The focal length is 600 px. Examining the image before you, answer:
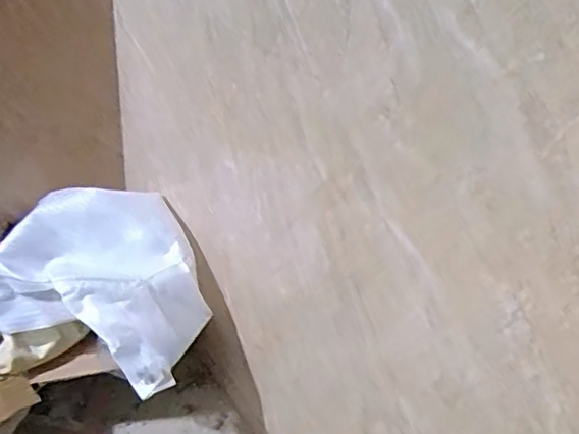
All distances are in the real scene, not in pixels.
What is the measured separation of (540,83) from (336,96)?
0.225 meters

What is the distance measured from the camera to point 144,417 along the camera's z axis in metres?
0.982

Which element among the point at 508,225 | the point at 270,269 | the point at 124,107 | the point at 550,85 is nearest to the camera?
the point at 550,85

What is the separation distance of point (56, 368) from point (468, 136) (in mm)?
718

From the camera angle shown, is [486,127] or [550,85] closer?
[550,85]

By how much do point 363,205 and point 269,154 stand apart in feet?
0.770

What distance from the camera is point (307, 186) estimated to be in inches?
27.87

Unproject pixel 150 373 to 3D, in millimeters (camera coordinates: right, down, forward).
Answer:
(-191, 215, 812)

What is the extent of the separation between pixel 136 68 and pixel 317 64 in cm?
51.9

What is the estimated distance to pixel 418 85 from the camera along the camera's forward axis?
52.1cm

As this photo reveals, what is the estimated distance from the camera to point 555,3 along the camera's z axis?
0.402 m

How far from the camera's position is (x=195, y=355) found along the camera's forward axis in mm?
990

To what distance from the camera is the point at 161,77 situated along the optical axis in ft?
3.342

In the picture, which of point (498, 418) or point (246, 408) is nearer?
point (498, 418)

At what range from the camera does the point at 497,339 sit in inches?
20.36

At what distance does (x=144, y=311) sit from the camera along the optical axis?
0.831 meters

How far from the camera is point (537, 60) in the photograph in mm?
423

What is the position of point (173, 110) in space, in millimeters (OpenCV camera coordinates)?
(-207, -190, 1057)

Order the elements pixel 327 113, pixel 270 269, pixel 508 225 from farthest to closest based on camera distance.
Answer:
pixel 270 269 → pixel 327 113 → pixel 508 225

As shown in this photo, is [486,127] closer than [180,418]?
Yes

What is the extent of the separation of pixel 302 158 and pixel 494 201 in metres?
0.268

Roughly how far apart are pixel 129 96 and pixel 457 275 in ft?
2.503

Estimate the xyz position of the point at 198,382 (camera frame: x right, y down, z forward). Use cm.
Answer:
(-15.4, 28.0, 100.1)
